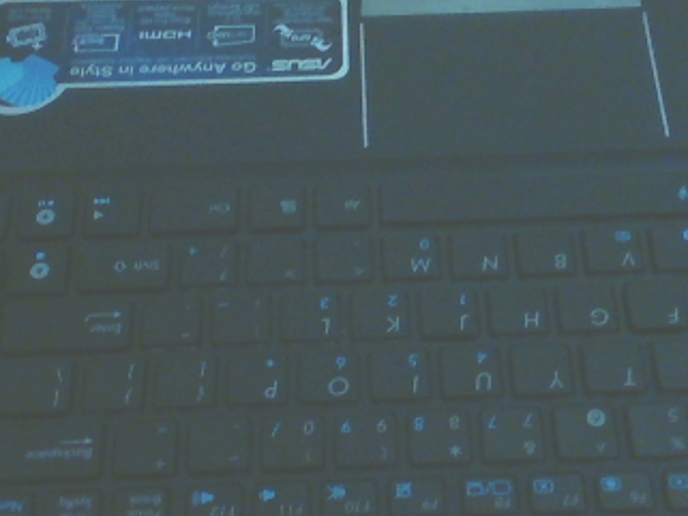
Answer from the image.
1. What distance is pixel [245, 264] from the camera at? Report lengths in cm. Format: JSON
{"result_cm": 33.9}
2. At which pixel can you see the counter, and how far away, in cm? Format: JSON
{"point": null, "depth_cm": null}
